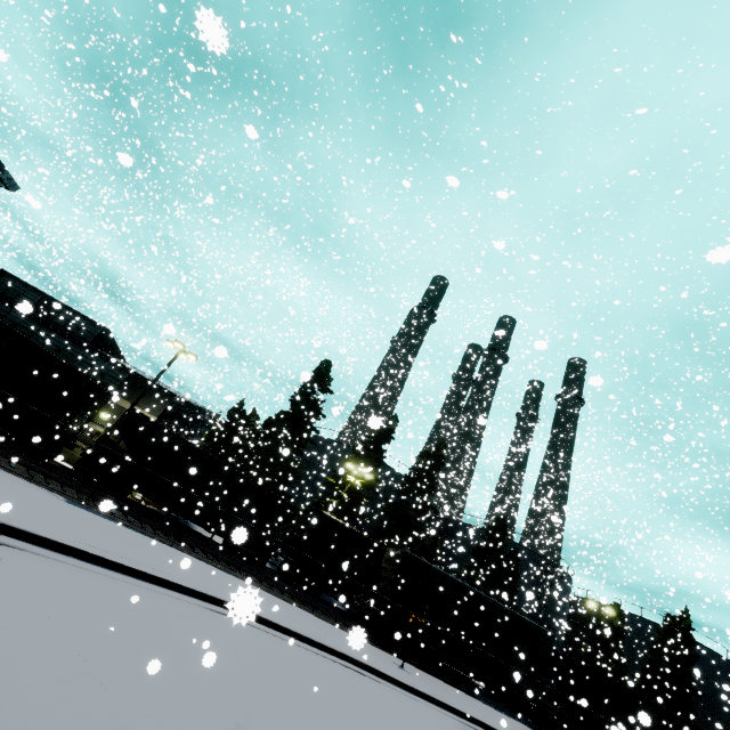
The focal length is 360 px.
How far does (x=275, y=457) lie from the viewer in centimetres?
3566

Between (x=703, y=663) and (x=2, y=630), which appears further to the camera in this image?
(x=703, y=663)

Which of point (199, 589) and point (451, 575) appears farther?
point (451, 575)

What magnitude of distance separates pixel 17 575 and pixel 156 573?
3989 mm

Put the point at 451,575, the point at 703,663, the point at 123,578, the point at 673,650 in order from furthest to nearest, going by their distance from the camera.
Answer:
1. the point at 703,663
2. the point at 673,650
3. the point at 451,575
4. the point at 123,578

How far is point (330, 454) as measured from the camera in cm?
3959

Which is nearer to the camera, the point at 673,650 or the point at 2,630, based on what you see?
the point at 2,630

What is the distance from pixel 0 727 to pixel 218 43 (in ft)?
18.1

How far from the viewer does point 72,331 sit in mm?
32438

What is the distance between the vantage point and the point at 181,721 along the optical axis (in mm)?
4742

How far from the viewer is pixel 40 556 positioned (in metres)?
7.54

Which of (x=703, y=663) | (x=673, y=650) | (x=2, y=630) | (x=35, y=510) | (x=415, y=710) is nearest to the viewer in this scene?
(x=2, y=630)

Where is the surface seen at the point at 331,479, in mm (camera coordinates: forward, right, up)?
(31984, -2949, -10045)

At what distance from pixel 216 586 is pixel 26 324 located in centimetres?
2944

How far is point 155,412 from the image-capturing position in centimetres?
2869

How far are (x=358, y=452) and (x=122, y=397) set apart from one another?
19.7 meters

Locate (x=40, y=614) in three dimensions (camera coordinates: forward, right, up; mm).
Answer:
(5395, -4796, -3683)

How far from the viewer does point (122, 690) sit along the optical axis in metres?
4.69

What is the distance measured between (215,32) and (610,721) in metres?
33.0

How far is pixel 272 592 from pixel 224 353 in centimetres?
1805

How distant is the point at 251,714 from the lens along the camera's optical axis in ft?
19.3

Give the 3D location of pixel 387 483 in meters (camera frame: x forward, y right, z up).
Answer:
(38.53, 2.35, -12.46)

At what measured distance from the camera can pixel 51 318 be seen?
32375 millimetres
